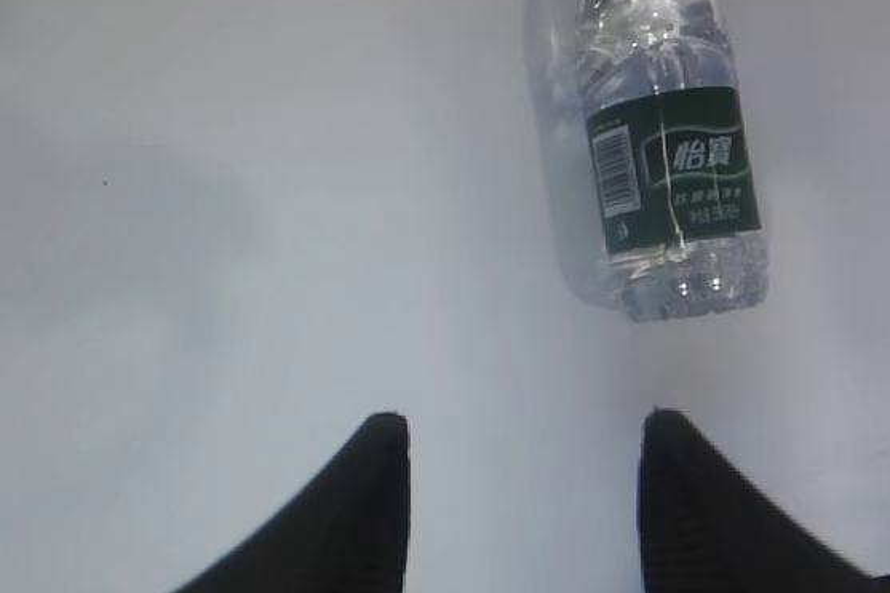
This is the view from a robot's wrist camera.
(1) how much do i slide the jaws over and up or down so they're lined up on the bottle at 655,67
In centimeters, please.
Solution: right by 4.9 centimeters; up by 3.6 centimeters
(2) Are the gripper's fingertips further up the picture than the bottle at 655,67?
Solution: no
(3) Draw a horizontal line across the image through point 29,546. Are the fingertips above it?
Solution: yes
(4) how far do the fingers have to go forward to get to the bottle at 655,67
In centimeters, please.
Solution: ~19.2 centimeters
